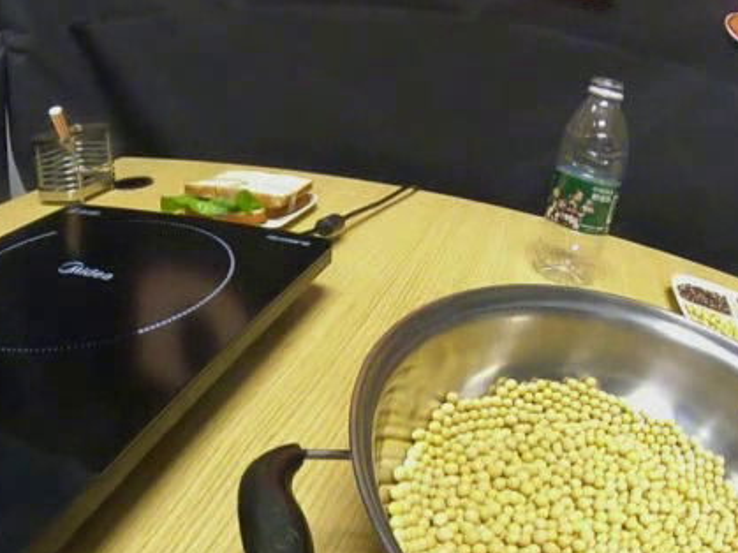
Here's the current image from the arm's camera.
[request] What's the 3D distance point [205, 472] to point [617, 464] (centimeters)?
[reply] 21.4 centimeters.
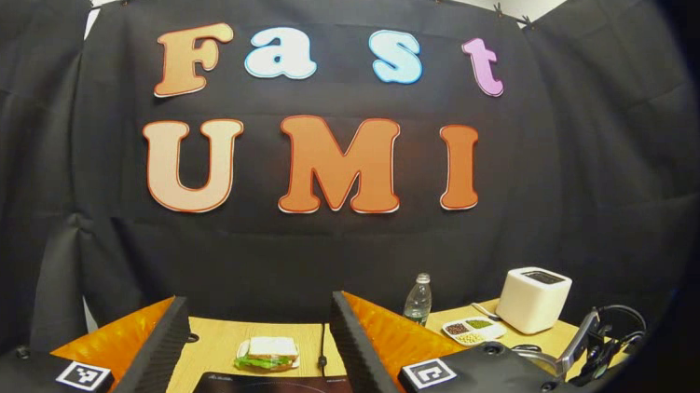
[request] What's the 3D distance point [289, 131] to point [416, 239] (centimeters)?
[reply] 53.0 centimeters.
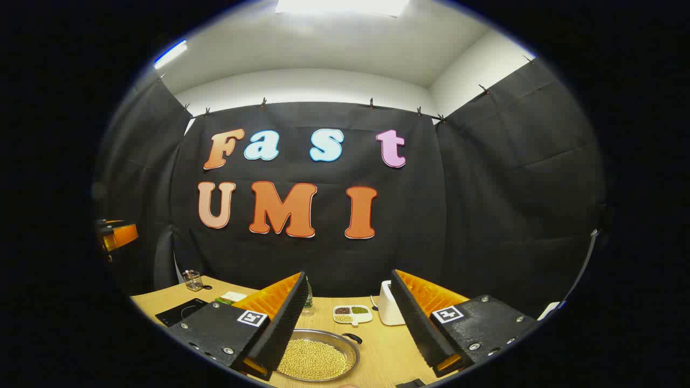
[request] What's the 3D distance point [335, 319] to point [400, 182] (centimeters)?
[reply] 82.8 centimeters.
